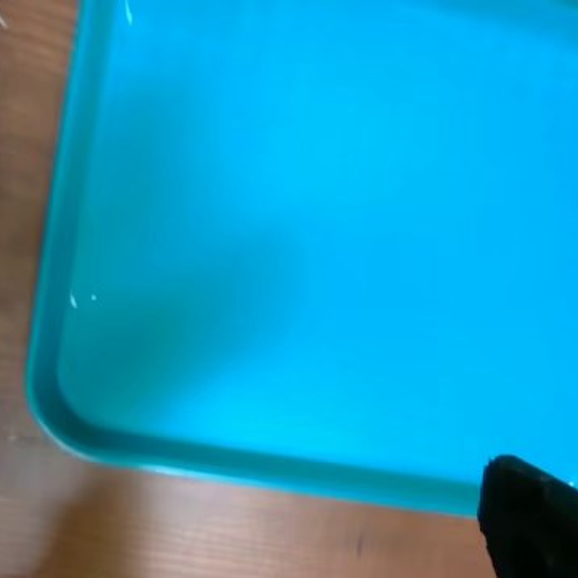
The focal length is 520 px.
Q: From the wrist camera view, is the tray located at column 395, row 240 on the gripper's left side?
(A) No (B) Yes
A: A
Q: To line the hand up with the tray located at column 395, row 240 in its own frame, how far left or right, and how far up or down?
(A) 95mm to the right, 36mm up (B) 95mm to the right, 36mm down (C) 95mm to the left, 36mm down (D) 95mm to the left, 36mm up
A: B
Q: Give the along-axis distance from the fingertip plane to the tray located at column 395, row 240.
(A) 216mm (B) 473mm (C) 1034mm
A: A
